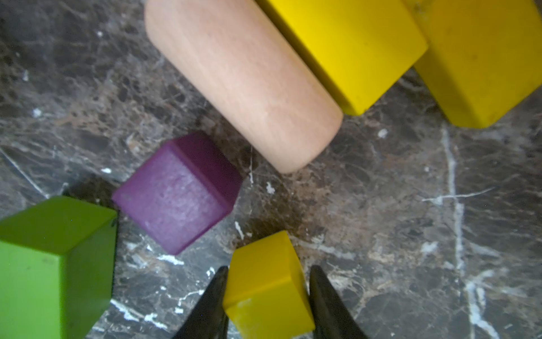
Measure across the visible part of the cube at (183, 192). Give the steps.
Actual span: about 2.8 cm
Edge pixels: (150, 158), (214, 224)
Span in pixels = sqrt((214 - 150)^2 + (224 - 158)^2) = 92 px
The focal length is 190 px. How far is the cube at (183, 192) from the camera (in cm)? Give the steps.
Distance = focal length * actual span / span in pixels = 190 * 2.8 / 92 = 5.8 cm
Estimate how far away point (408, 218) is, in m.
0.10
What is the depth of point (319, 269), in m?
0.09
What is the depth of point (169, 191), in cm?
6.1
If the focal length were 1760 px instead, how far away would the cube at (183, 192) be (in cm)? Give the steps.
Distance = focal length * actual span / span in pixels = 1760 * 2.8 / 92 = 53.6 cm
